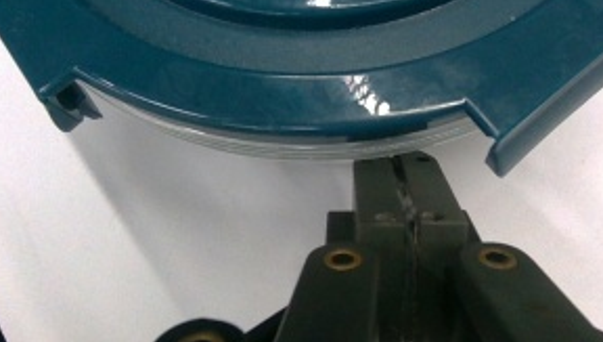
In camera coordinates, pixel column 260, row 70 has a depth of 0.072 m.
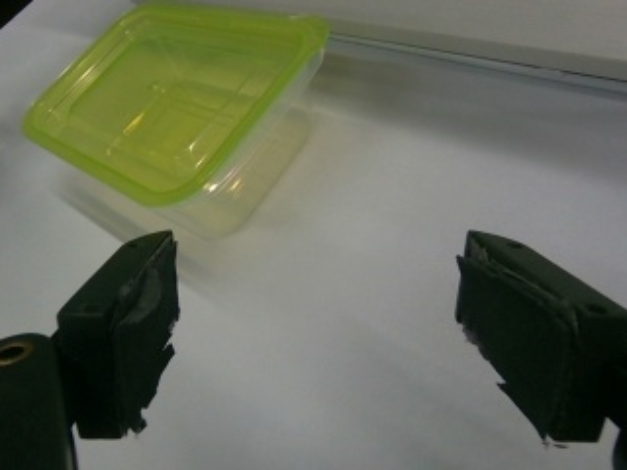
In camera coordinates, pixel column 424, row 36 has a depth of 0.219 m.
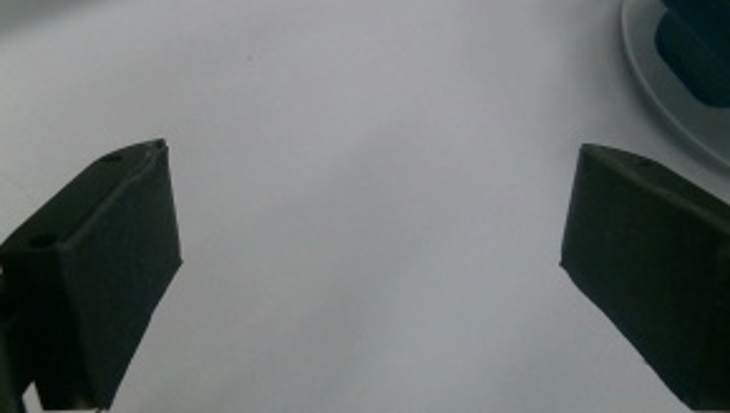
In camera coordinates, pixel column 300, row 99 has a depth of 0.198 m.
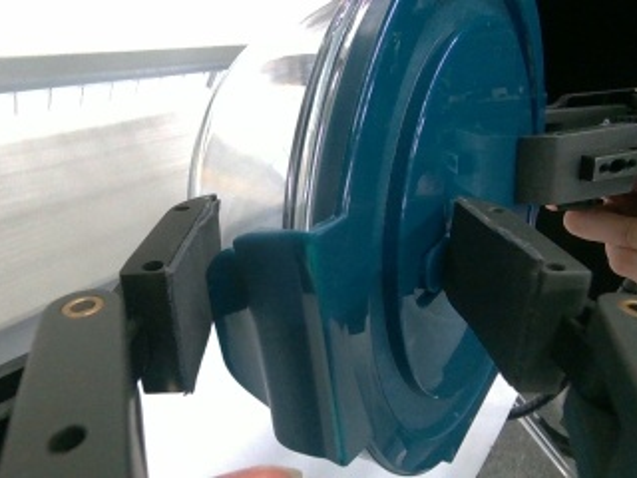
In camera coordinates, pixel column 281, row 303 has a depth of 0.086 m.
